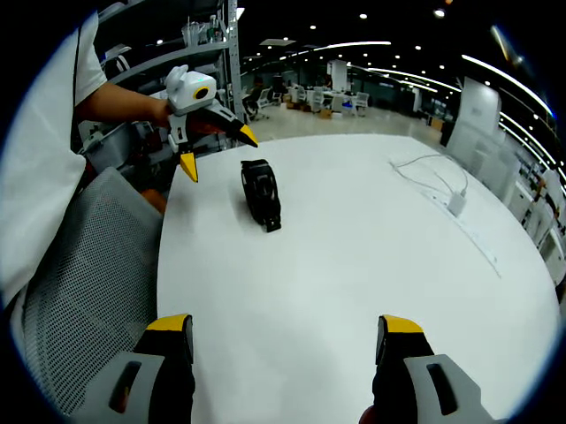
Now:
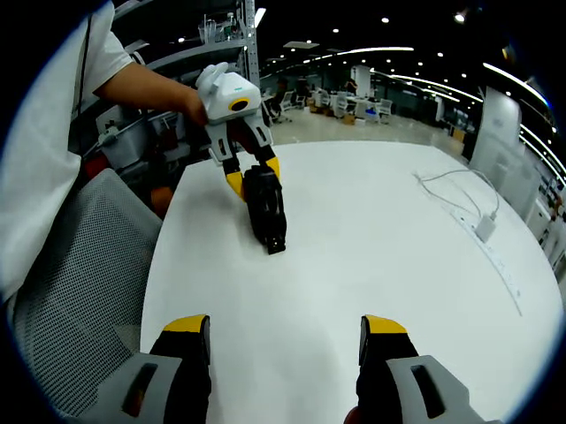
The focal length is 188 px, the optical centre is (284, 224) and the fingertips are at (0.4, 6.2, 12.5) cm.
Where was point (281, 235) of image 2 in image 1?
[277, 216]
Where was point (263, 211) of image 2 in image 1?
[262, 195]
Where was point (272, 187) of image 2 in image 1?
[268, 175]
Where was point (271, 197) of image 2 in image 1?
[268, 183]
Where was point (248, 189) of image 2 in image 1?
[248, 178]
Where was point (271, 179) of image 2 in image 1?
[267, 169]
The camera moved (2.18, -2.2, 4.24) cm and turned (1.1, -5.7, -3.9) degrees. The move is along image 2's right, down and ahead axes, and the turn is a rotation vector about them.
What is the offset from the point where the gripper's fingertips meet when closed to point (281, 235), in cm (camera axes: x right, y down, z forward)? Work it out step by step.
In image 1: (277, 216)
Lens distortion: small
Without the rotation = (277, 216) rotated by (-1.1, 5.7, 3.9) degrees = (296, 220)
Disparity in x = 296 - 281 = 15 px
Pixels from centre = 296 - 284 = 12 px
Depth = (focal length · move right - pixels from centre · move ahead) / disparity = (188 · 2.18 - 12 · 4.24) / 15 = (409.84 - 50.88) / 15 = 358.96 / 15 = 23.9 cm
Right of the camera = (x - centre x) · depth / focal length = (281 - 284) · 23.9 / 188 = -0.4 cm
Down from the camera = (y - centre y) · depth / focal length = (235 - 224) · 23.9 / 188 = 1.4 cm
From the fingertips = (right, down, depth) - fingertips = (-0.4, 1.4, 23.9) - (0.4, 6.2, 12.5) = (-0.8, -4.8, 11.4) cm
Is that point where the fingertips would close? no
